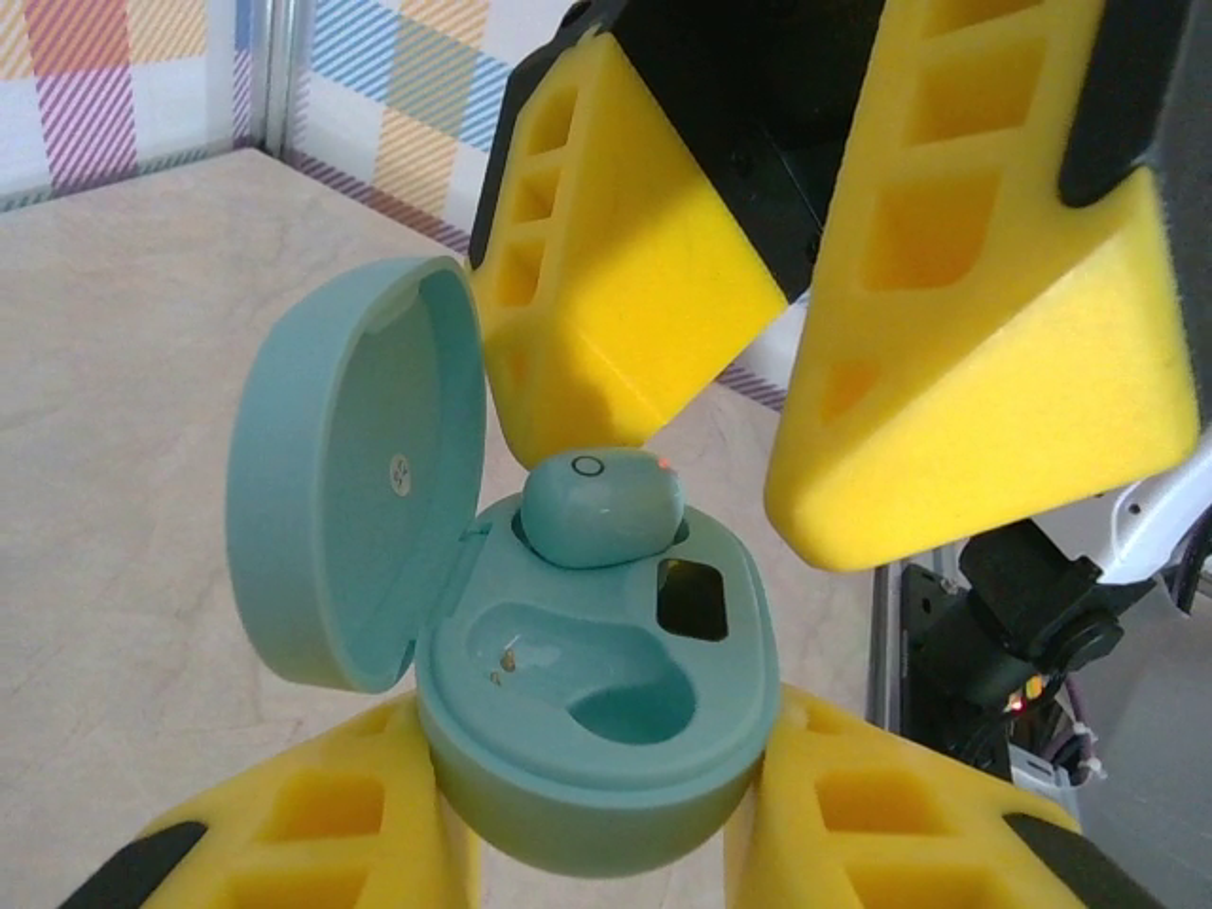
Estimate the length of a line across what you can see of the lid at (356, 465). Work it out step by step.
True size ≈ 4.2 cm
Endpoints: (356, 269), (356, 690)
Size in the image = 690 - 269 = 421 px
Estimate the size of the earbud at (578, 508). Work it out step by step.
True size ≈ 2.0 cm
Endpoints: (521, 508), (682, 508)
Size in the image = 682 - 521 = 161 px
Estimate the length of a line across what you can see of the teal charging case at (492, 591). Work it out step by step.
True size ≈ 6.0 cm
Endpoints: (256, 359), (724, 820)
Size in the image = √((724 - 256)² + (820 - 359)²) = 657 px
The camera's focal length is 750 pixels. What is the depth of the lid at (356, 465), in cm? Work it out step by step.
Depth = focal length · true size / size in the image = 750 · 4.2 / 421 = 7.5 cm
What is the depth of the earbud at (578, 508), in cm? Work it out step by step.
Depth = focal length · true size / size in the image = 750 · 2.0 / 161 = 9.3 cm
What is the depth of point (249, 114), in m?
0.780
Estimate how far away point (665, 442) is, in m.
0.614
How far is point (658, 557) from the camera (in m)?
0.094
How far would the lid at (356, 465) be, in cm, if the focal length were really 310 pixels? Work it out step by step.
Depth = focal length · true size / size in the image = 310 · 4.2 / 421 = 3.1 cm
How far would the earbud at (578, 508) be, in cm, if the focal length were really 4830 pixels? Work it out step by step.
Depth = focal length · true size / size in the image = 4830 · 2.0 / 161 = 60.0 cm
